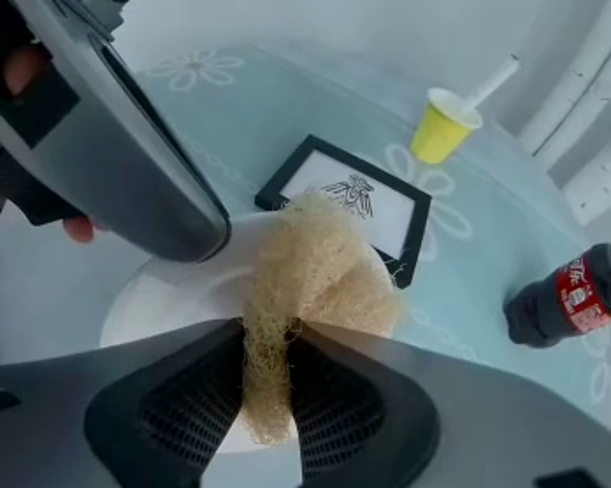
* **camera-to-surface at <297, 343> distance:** 10 centimetres.
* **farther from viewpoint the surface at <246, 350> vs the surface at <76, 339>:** The surface at <76, 339>.
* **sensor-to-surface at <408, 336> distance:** 22 centimetres.
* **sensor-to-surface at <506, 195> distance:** 34 centimetres.
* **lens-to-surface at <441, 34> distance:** 53 centimetres.
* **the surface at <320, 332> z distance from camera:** 10 centimetres.
